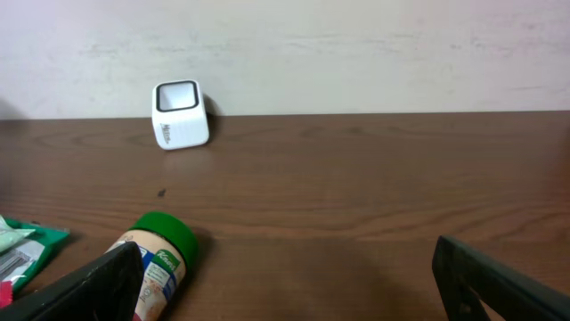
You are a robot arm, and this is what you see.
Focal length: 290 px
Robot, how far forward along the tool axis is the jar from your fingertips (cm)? 12.4 centimeters
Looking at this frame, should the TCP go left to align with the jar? yep
